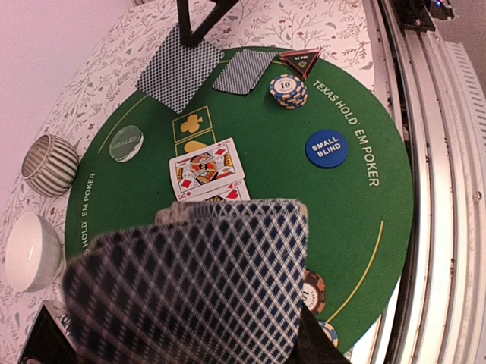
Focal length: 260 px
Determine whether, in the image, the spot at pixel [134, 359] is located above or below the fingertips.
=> below
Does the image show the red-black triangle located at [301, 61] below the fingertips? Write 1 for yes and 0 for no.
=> 0
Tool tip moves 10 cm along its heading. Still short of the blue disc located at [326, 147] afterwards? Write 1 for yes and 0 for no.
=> 1
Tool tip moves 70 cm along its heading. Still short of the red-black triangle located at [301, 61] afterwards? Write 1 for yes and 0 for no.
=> 0
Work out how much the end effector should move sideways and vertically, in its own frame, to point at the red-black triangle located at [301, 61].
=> right 0.084 m and up 0.093 m
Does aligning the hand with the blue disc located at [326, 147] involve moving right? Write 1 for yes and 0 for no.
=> 1
